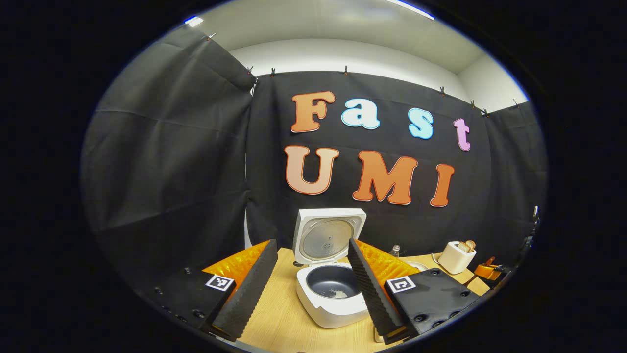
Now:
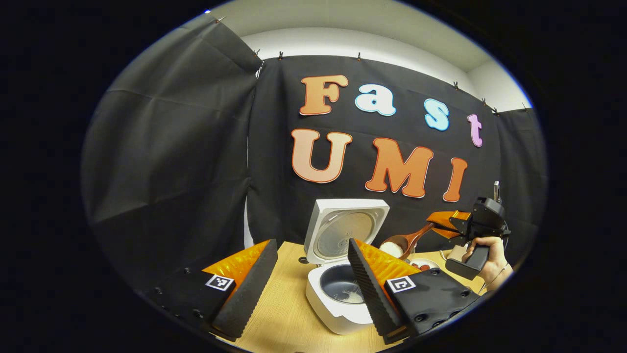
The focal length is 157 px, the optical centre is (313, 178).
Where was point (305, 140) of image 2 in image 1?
[297, 156]
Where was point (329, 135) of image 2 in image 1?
[318, 151]
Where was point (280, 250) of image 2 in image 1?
[280, 251]
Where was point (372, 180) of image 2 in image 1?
[358, 190]
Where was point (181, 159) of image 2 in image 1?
[187, 175]
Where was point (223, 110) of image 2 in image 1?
[221, 129]
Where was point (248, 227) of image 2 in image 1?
[248, 235]
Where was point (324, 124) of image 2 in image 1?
[313, 140]
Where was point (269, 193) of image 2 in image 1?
[266, 204]
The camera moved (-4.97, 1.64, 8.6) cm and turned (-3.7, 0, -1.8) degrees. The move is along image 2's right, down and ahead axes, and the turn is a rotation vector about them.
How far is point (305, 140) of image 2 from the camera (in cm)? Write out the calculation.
In image 1: (297, 156)
Lens distortion: small
Without the rotation = (297, 156) rotated by (3.7, 0, 1.8) degrees = (298, 145)
Parallax in x = 298 - 305 = -7 px, too small to triangulate
Depth by eye ≈ 82.4 cm
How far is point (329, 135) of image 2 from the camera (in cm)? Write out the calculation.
In image 1: (318, 151)
Lens distortion: too large to triangulate
Depth by eye ≈ 78.7 cm
